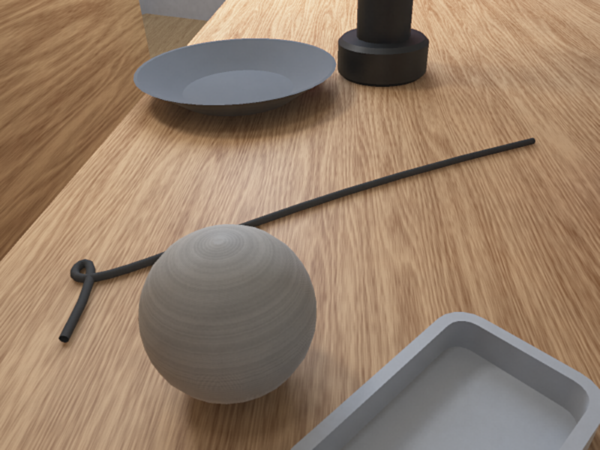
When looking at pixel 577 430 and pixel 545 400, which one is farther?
pixel 545 400

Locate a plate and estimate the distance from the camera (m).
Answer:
(235, 75), 0.507 m

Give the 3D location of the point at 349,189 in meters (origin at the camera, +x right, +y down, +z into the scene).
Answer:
(0.031, -0.022, 0.325)

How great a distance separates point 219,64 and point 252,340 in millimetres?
410

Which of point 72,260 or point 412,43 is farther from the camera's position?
point 412,43

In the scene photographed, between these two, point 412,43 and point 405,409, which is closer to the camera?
point 405,409

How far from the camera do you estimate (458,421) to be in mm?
191

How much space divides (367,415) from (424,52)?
37.6 centimetres

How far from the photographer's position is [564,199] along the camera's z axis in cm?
31.5

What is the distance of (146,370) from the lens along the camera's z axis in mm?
219

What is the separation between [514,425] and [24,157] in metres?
0.70

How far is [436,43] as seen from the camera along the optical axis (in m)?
0.58

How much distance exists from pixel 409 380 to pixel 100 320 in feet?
0.47

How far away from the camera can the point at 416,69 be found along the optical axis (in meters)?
0.47

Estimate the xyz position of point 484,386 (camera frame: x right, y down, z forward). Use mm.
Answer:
(72, 63, 203)

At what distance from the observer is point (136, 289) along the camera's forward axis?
0.26 metres

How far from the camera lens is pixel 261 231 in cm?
19.5

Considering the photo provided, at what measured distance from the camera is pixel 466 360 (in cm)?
21.4
